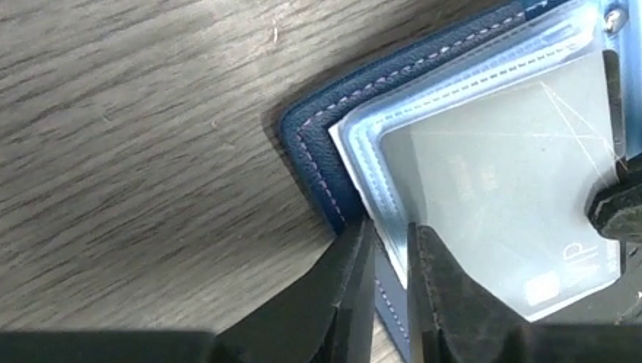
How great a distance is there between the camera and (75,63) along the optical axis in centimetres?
10.8

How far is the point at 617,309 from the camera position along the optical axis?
0.243 m

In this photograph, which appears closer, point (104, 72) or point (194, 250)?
point (104, 72)

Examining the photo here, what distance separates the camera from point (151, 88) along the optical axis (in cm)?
11.6

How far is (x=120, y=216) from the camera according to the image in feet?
0.402

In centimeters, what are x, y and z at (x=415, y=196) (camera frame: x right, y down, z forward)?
(2.2, 0.3, 14.3)

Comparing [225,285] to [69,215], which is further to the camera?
[225,285]

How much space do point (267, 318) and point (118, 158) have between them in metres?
0.046

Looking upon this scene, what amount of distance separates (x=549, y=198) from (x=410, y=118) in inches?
1.81

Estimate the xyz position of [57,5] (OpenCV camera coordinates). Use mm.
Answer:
(-41, -28, 104)

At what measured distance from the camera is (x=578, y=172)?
0.490ft

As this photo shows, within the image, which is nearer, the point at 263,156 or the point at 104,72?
the point at 104,72

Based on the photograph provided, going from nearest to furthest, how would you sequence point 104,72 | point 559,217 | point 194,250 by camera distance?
point 104,72
point 194,250
point 559,217

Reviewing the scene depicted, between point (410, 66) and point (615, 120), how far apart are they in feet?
0.180

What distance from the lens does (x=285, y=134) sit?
0.129 meters

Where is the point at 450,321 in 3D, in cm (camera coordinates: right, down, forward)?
(1.8, 1.9, 8.5)

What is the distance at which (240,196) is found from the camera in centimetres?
13.4

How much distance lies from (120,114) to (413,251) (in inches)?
2.39

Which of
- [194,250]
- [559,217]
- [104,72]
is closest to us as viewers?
[104,72]

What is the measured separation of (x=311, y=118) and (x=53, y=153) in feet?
0.154

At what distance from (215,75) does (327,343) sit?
61 millimetres

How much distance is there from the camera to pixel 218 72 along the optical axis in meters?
0.121

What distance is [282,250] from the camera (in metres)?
0.145
